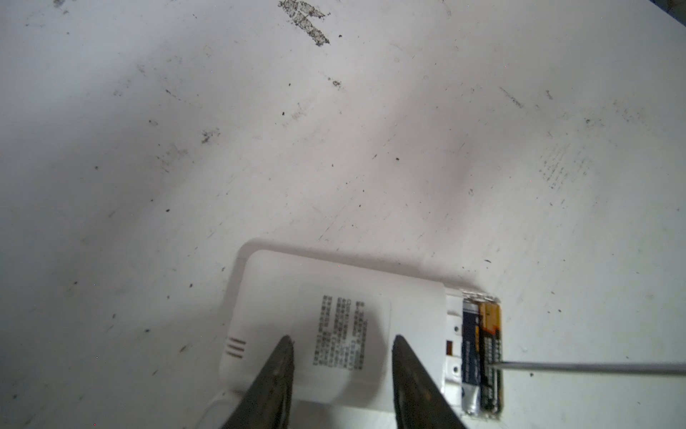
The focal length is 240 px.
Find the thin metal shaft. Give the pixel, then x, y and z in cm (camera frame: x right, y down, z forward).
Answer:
[594,367], at (13.6, 8.0, 13.0)

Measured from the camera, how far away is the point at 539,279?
5.47 inches

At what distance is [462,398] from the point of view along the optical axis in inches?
4.17

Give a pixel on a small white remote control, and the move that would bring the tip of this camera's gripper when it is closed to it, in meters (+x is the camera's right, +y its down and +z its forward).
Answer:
(334, 290), offset (-0.002, -0.018, 0.012)

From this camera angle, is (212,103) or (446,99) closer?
(212,103)

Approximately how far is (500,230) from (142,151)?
20.6cm

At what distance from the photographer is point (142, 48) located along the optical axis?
0.479 ft

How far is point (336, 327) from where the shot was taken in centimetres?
10.3

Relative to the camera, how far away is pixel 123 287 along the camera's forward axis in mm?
111

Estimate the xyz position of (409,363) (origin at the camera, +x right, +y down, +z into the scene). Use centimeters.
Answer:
(2.2, 4.6, 7.8)

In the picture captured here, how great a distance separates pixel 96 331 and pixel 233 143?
101 mm

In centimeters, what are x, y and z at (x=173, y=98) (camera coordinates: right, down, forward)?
(-9.8, -6.0, 14.0)

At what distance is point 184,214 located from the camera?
12.3 cm

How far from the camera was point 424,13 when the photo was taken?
0.188m

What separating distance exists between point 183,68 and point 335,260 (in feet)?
0.465

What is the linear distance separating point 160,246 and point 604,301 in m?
0.245

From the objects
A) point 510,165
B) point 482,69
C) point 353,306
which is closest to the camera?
point 353,306

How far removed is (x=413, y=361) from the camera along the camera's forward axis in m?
0.078
